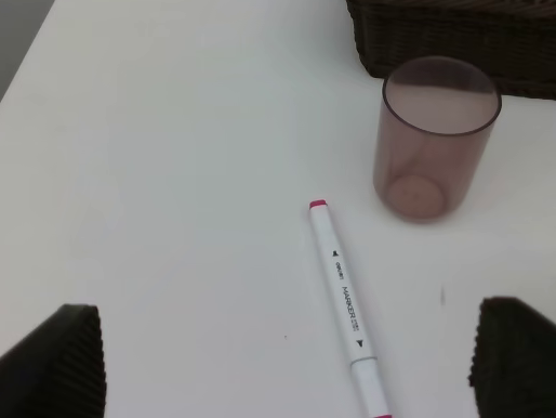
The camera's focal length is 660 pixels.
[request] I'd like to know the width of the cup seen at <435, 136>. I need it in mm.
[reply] Something like 58 mm.
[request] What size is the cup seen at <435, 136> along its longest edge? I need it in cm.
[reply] I'd put the cup seen at <435, 136> at 10.1 cm.
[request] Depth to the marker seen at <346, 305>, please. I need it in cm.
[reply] That's 35.8 cm.
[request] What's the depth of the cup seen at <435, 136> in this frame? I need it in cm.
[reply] Looks like 34.0 cm.
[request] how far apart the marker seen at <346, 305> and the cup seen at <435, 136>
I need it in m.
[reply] Estimated: 0.102 m.
